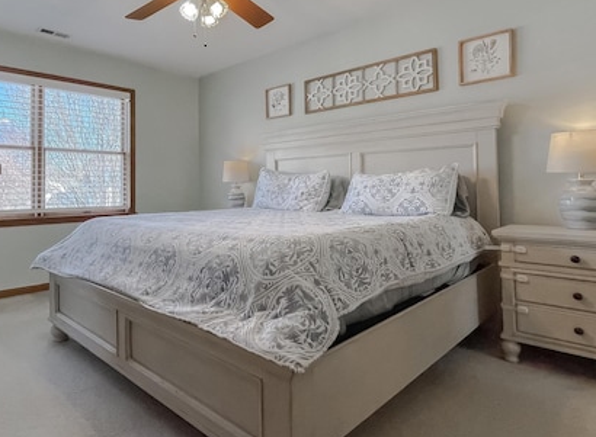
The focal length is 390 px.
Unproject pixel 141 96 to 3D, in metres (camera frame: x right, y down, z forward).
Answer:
(-1.91, -1.49, 4.41)

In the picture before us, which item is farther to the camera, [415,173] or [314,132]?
[314,132]

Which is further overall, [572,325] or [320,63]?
[320,63]

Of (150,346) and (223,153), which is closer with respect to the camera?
(150,346)

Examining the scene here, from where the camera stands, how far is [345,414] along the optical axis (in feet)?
4.90

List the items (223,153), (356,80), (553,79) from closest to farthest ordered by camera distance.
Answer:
1. (553,79)
2. (356,80)
3. (223,153)

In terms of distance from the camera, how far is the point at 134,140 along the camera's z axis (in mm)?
4353

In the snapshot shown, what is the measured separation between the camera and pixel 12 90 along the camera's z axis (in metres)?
3.35

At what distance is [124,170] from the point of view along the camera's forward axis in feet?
14.2

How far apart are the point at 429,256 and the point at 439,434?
2.63 ft

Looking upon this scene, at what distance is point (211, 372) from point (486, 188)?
240 centimetres

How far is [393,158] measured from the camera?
3.40 m

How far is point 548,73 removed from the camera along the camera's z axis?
2.88 m

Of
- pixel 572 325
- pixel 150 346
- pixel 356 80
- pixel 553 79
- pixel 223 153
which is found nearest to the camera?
pixel 150 346

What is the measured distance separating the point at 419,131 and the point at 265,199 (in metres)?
1.40

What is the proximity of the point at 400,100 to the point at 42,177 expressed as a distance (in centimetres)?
353

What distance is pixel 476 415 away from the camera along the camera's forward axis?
196cm

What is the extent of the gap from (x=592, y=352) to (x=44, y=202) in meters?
4.41

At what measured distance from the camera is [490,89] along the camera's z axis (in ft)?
10.2

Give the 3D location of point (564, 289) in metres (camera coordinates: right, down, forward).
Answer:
(1.43, 0.38, 2.43)

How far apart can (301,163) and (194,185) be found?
1837 millimetres

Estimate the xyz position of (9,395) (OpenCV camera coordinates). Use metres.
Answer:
(-1.46, 0.90, 1.79)

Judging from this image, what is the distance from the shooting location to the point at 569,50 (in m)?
2.80
